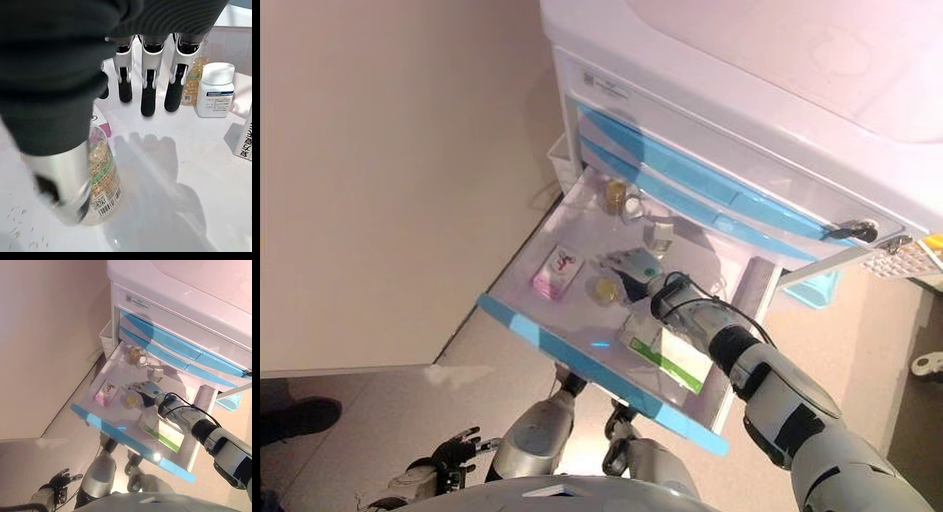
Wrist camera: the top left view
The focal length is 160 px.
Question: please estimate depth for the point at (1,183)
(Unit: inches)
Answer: Roughly 8 in from the viewpoint.

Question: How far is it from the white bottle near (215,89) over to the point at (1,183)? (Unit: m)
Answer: Approximately 0.29 m.

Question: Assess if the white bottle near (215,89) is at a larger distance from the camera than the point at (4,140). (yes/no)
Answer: no

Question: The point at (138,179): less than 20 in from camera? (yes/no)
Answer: yes

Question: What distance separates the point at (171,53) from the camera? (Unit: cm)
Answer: The depth is 26 cm.

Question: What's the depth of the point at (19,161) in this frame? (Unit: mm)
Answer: Roughly 239 mm.

